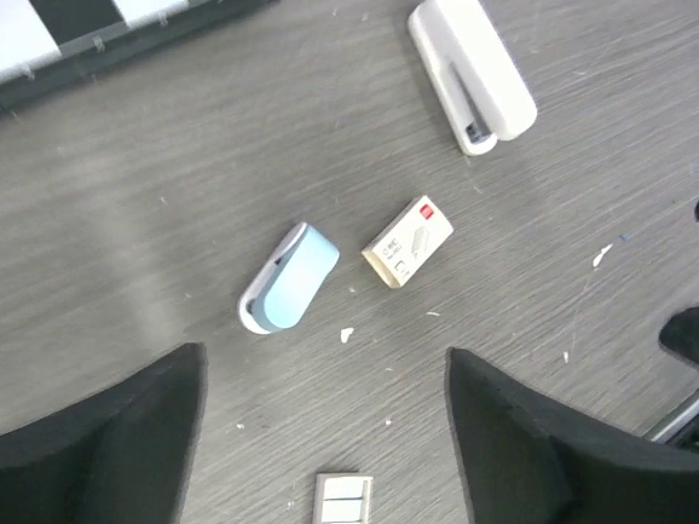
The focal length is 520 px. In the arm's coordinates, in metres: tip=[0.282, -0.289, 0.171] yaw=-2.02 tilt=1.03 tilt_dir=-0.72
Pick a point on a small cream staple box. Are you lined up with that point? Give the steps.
Small cream staple box: pixel (412, 236)
Going straight down, the gripper lands at: (214, 352)
Offset right in the image ~ 0.116 m
Offset up in the image ~ 0.070 m
Image right, in the arm's axes = (cos(yaw), sin(yaw)) = (cos(-2.02), sin(-2.02)) = (-0.434, -0.901)
Image up, in the arm's axes = (-sin(yaw), cos(yaw)) = (0.901, -0.434)
Move = offset right * image right + offset up * image up = 0.116 * (-0.434, -0.901) + 0.070 * (0.901, -0.434) = (0.013, -0.135) m
New position = tip + move = (0.282, -0.289) + (0.013, -0.135) = (0.295, -0.424) m
Distance to move = sqrt(0.013**2 + (-0.135)**2) = 0.136 m
Lined up (within 0.02 m)? 0.136 >= 0.02, so no
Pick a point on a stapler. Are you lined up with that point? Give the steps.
Stapler: pixel (480, 87)
Going straight down, the gripper lands at: (214, 352)
Offset right in the image ~ 0.149 m
Offset up in the image ~ 0.162 m
Image right, in the arm's axes = (cos(yaw), sin(yaw)) = (cos(-2.02), sin(-2.02)) = (-0.434, -0.901)
Image up, in the arm's axes = (-sin(yaw), cos(yaw)) = (0.901, -0.434)
Move = offset right * image right + offset up * image up = 0.149 * (-0.434, -0.901) + 0.162 * (0.901, -0.434) = (0.081, -0.205) m
New position = tip + move = (0.282, -0.289) + (0.081, -0.205) = (0.363, -0.494) m
Distance to move = sqrt(0.081**2 + (-0.205)**2) = 0.220 m
Lined up (within 0.02 m)? 0.220 >= 0.02, so no
